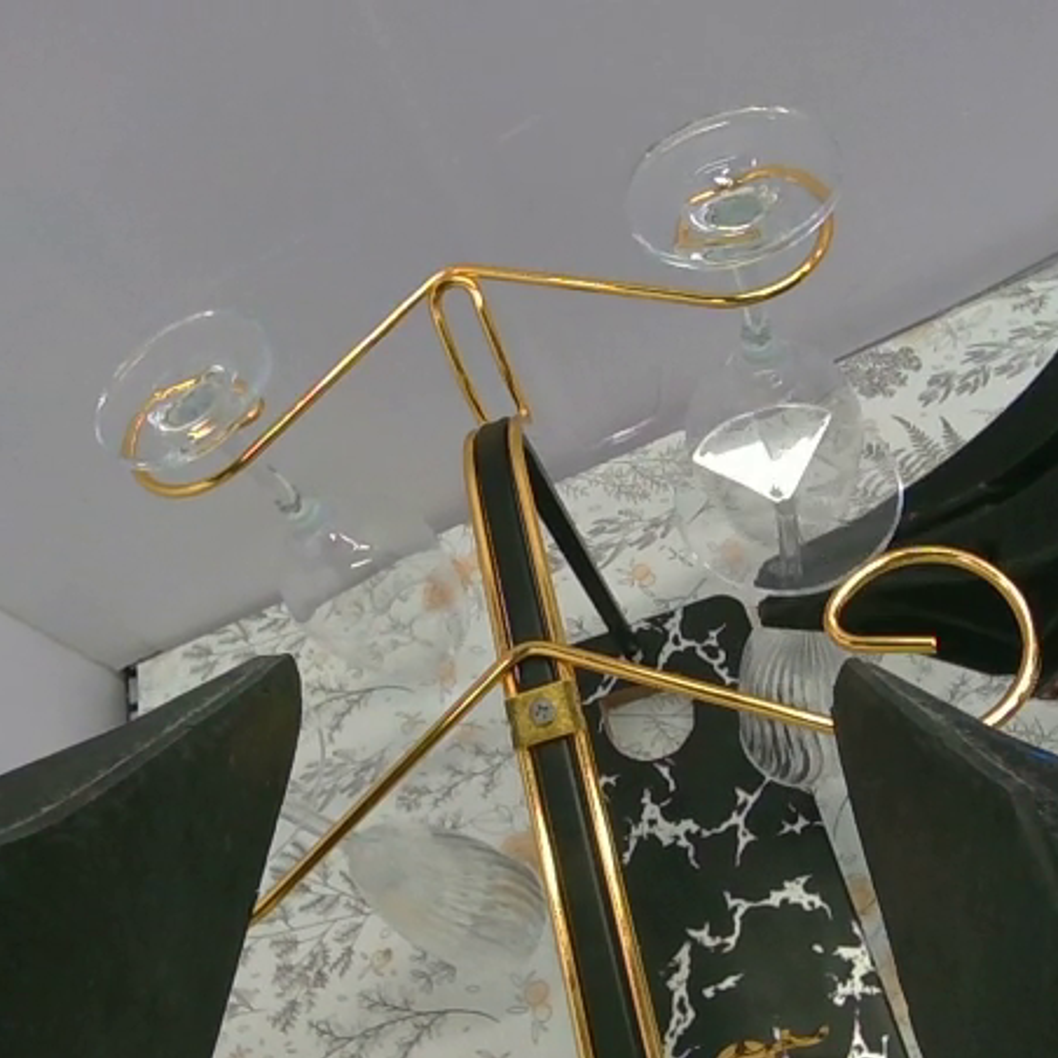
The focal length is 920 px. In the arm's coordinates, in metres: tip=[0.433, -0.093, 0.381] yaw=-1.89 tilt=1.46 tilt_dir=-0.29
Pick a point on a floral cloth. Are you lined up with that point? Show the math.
Floral cloth: at (352, 1028)
Spot straight below the gripper: (771, 995)
Offset right in the picture: about -0.225 m
Offset up in the picture: about -0.006 m
Picture right, in the arm's axes = (cos(yaw), sin(yaw)) = (cos(-1.89), sin(-1.89)) = (-0.314, -0.949)
Picture up, in the arm's axes = (-sin(yaw), cos(yaw)) = (0.949, -0.314)
Move = offset right * picture right + offset up * picture up = -0.225 * (-0.314, -0.949) + (-0.006) * (0.949, -0.314) = (0.065, 0.215) m
Target = tip + move = (0.433, -0.093) + (0.065, 0.215) = (0.498, 0.122) m
Distance to move = sqrt(0.065^2 + 0.215^2) = 0.225 m
Lined up (within 0.02 m)? 0.225 >= 0.02, so no
